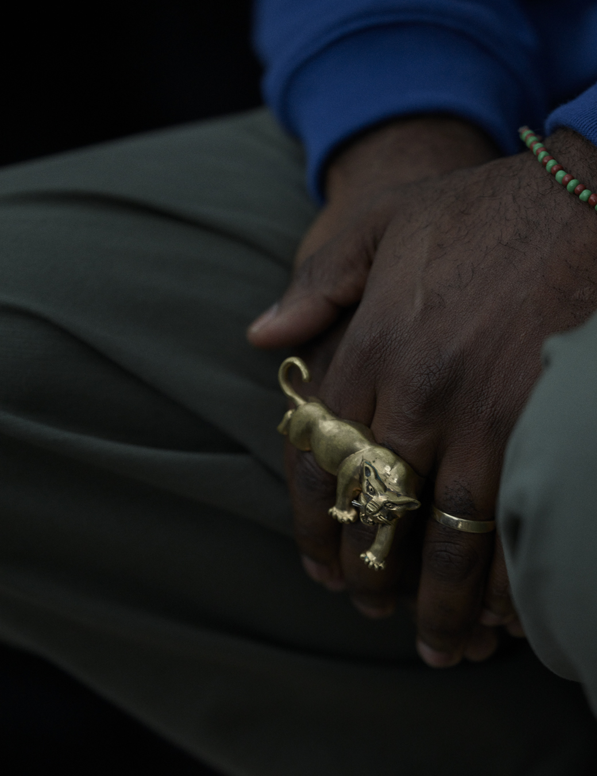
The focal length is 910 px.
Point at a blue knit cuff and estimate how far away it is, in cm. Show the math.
Location: (402, 89)
Edges: (286, 99), (539, 96)
Apparent size = √((539 - 286)² + (99 - 96)²) = 253 px
Actual size ≈ 9.3 cm
Depth = focal length × actual size / apparent size = 910 × 9.3 / 253 = 33.5 cm
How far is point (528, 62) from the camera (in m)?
0.348
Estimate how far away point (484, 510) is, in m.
0.247
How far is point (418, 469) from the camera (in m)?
0.252
